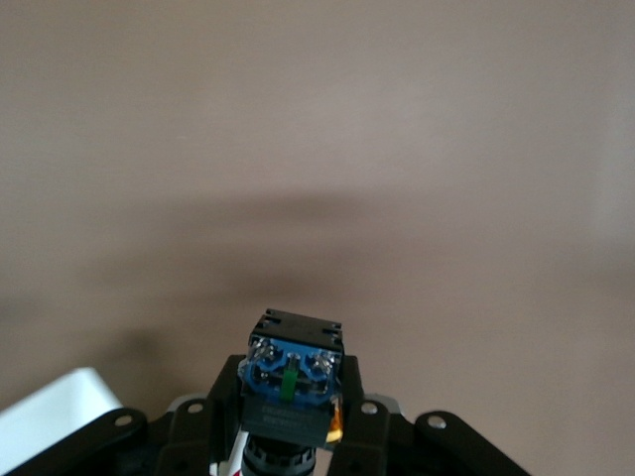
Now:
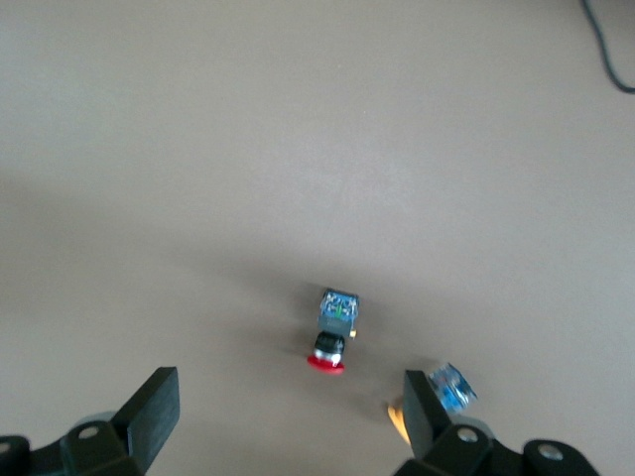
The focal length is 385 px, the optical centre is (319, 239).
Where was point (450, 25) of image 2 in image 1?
out of view
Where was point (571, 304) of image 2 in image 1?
out of view
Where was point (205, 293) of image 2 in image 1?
[494, 281]
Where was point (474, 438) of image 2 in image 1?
on the gripper
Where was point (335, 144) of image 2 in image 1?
[586, 100]
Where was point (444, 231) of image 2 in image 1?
out of view
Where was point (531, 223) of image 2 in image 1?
out of view
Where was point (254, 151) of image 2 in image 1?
[506, 135]
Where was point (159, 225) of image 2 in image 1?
[432, 237]
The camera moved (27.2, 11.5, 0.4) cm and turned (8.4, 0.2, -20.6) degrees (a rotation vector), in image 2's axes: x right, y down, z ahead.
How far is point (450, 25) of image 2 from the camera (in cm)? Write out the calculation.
In image 1: out of view, so can't triangulate
Estimated depth ≈ 37.5 cm
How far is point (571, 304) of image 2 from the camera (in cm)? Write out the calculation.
In image 1: out of view, so can't triangulate
Estimated depth ≈ 37.8 cm
